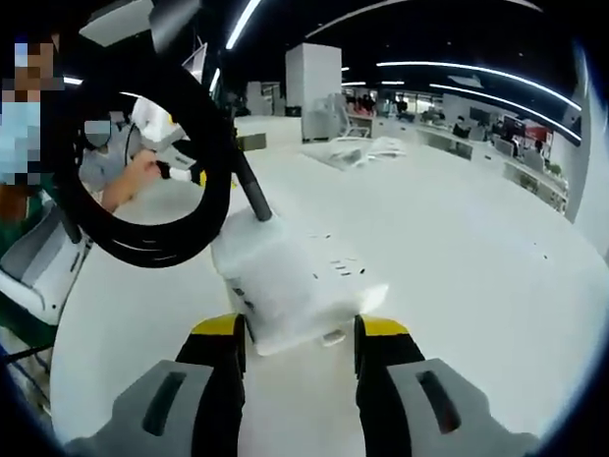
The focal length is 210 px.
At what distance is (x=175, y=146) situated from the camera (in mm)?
245

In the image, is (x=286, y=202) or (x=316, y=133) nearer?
(x=286, y=202)

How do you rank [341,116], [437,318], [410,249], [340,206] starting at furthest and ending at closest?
[341,116]
[340,206]
[410,249]
[437,318]

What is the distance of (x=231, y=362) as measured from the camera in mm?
67

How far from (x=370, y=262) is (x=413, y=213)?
0.136 meters

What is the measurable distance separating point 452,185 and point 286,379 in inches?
19.98

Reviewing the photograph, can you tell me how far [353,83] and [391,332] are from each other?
572.2 cm

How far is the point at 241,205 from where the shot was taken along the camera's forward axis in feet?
0.937

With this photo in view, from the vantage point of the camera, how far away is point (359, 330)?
0.306 feet

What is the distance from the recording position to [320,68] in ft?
11.604

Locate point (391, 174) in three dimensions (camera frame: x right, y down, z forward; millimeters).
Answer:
(190, -118, 416)

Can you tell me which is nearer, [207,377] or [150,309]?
[207,377]

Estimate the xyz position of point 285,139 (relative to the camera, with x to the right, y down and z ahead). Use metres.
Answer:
(-0.193, -0.919, 1.996)

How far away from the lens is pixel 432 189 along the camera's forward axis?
36.1cm

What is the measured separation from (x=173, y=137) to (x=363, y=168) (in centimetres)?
38.1

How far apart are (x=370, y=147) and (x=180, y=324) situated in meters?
0.491

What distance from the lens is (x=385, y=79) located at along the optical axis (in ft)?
12.682

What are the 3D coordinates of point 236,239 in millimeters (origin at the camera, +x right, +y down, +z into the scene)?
(-29, 5, 84)

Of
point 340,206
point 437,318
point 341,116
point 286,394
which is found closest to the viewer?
point 286,394

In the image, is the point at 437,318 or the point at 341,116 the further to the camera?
the point at 341,116

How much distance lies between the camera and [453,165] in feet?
1.955

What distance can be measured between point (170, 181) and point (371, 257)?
44.6cm

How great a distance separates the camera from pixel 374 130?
262.4 cm
